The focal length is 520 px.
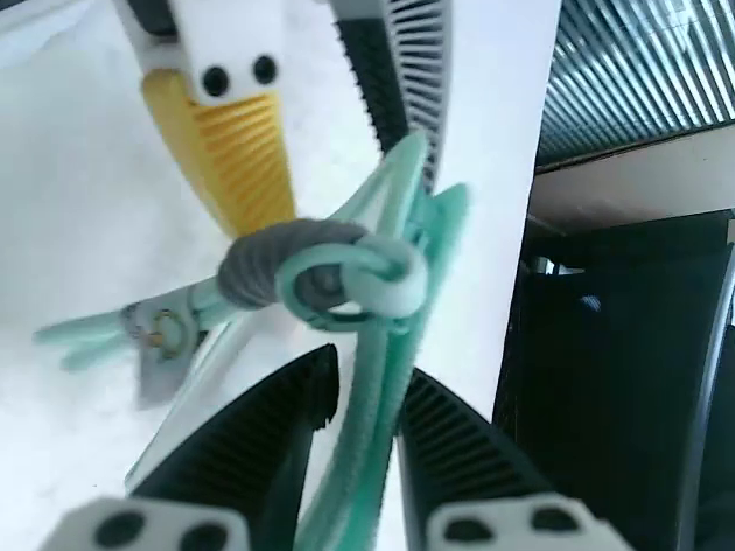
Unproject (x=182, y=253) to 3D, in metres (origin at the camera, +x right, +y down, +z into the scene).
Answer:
(-0.115, -0.013, 0.329)

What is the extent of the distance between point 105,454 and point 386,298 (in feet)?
0.90

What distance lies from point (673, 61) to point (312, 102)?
945mm

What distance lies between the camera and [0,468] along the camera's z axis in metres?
0.27

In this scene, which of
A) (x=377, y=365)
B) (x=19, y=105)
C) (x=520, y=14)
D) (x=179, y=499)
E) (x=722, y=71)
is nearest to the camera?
(x=179, y=499)

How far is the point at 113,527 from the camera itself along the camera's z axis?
7.3 cm

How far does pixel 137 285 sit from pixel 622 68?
3.607ft

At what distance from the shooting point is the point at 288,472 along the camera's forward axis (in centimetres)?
9.9

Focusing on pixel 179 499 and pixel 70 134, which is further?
pixel 70 134

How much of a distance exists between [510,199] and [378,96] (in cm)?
48.4

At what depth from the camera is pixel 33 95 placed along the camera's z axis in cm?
26.7

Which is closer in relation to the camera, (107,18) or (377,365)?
(377,365)

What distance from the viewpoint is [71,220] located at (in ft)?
0.93

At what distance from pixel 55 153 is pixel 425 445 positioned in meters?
0.27

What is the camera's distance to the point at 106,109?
293 mm

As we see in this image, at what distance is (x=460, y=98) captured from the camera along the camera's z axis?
0.52 meters

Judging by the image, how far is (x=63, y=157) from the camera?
0.28 meters

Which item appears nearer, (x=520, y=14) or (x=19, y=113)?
(x=19, y=113)

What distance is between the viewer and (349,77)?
418mm

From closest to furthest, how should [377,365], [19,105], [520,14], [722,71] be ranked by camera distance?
[377,365] → [19,105] → [520,14] → [722,71]

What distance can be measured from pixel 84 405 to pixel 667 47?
3.714 feet

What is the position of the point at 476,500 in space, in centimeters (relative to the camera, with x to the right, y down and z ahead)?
(1.7, 3.6, 8.3)

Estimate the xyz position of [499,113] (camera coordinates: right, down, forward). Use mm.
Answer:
(145, -177, 575)
